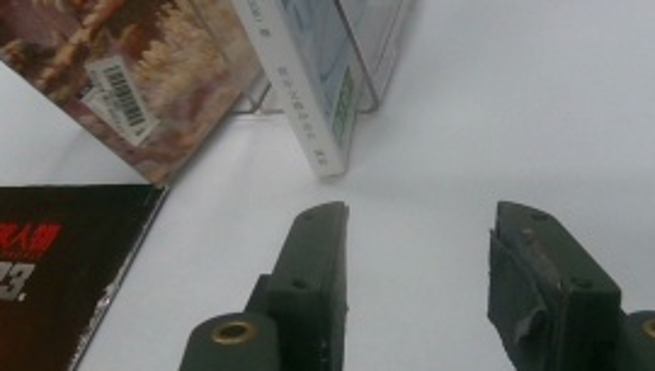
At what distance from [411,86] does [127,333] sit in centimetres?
19.4

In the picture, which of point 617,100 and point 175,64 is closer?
point 617,100

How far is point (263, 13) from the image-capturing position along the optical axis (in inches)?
7.91

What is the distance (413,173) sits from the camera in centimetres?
25.5

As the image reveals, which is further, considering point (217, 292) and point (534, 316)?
point (217, 292)

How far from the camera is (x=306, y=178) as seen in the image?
0.919 ft

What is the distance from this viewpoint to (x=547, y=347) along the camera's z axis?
7.2 centimetres

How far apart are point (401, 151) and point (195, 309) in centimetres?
12.6

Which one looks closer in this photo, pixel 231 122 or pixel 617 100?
pixel 617 100

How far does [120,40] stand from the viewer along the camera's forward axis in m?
0.303

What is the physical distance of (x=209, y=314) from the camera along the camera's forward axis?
0.813 ft

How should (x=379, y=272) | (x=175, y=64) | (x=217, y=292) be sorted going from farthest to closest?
1. (x=175, y=64)
2. (x=217, y=292)
3. (x=379, y=272)

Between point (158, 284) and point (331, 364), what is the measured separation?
21.6cm

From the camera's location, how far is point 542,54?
0.274m

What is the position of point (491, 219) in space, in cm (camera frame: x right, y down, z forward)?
(7.1, 1.5, 22.2)

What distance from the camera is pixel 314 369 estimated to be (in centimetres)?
7.4

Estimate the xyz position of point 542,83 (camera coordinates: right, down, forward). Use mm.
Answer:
(109, -51, 261)

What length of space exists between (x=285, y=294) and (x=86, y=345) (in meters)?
0.229

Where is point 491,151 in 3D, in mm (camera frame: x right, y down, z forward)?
(78, -16, 246)

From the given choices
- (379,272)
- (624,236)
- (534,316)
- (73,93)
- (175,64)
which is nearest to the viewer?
(534,316)

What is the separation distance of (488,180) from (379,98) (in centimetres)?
8.4

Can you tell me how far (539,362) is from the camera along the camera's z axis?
7.4 centimetres

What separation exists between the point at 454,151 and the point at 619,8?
0.408 ft
